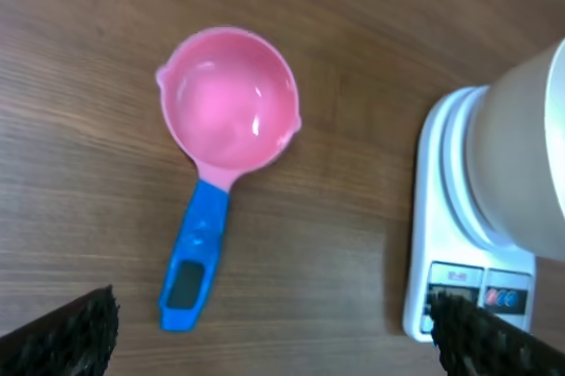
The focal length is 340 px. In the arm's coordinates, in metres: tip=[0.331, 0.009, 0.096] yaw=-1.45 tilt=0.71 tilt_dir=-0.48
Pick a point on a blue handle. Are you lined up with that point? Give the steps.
Blue handle: pixel (196, 256)
Going straight down, the gripper lands at: (201, 269)
Gap right in the picture ≈ -0.003 m
Gap up in the picture ≈ 0.007 m
Picture right, in the arm's axes = (cos(yaw), sin(yaw)) = (cos(-1.45), sin(-1.45)) = (0.121, -0.993)
Picture up, in the arm's axes = (-sin(yaw), cos(yaw)) = (0.993, 0.121)
Move = gap right × picture right + gap up × picture up = -0.003 × (0.121, -0.993) + 0.007 × (0.993, 0.121) = (0.007, 0.004) m
Goal = tip + move = (0.331, 0.009) + (0.007, 0.004) = (0.338, 0.013) m
Length of the move = √(0.007² + 0.004²) = 0.008 m
Lined up (within 0.02 m)? 0.008 < 0.02, so yes
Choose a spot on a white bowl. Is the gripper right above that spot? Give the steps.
White bowl: pixel (564, 147)
Going straight down, the gripper lands at: (201, 269)
Gap right in the picture ≈ 0.317 m
Gap up in the picture ≈ 0.097 m
Picture right, in the arm's axes = (cos(yaw), sin(yaw)) = (cos(-1.45), sin(-1.45)) = (0.121, -0.993)
Picture up, in the arm's axes = (-sin(yaw), cos(yaw)) = (0.993, 0.121)
Move = gap right × picture right + gap up × picture up = 0.317 × (0.121, -0.993) + 0.097 × (0.993, 0.121) = (0.135, -0.303) m
Goal = tip + move = (0.331, 0.009) + (0.135, -0.303) = (0.466, -0.294) m
Length of the move = √(0.135² + (-0.303)²) = 0.332 m
Lined up (within 0.02 m)? 0.332 ≥ 0.02, so no
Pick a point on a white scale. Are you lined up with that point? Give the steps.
White scale: pixel (458, 282)
Going straight down, the gripper lands at: (201, 269)
Gap right in the picture ≈ 0.206 m
Gap up in the picture ≈ -0.020 m
Picture right, in the arm's axes = (cos(yaw), sin(yaw)) = (cos(-1.45), sin(-1.45)) = (0.121, -0.993)
Picture up, in the arm's axes = (-sin(yaw), cos(yaw)) = (0.993, 0.121)
Move = gap right × picture right + gap up × picture up = 0.206 × (0.121, -0.993) + (-0.020) × (0.993, 0.121) = (0.005, -0.207) m
Goal = tip + move = (0.331, 0.009) + (0.005, -0.207) = (0.336, -0.198) m
Length of the move = √(0.005² + (-0.207)²) = 0.207 m
Lined up (within 0.02 m)? 0.207 ≥ 0.02, so no
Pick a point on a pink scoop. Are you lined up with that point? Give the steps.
Pink scoop: pixel (227, 99)
Going straight down, the gripper lands at: (201, 269)
Gap right in the picture ≈ 0.014 m
Gap up in the picture ≈ 0.099 m
Picture right, in the arm's axes = (cos(yaw), sin(yaw)) = (cos(-1.45), sin(-1.45)) = (0.121, -0.993)
Picture up, in the arm's axes = (-sin(yaw), cos(yaw)) = (0.993, 0.121)
Move = gap right × picture right + gap up × picture up = 0.014 × (0.121, -0.993) + 0.099 × (0.993, 0.121) = (0.100, -0.002) m
Goal = tip + move = (0.331, 0.009) + (0.100, -0.002) = (0.431, 0.007) m
Length of the move = √(0.100² + (-0.002)²) = 0.100 m
Lined up (within 0.02 m)? 0.100 ≥ 0.02, so no
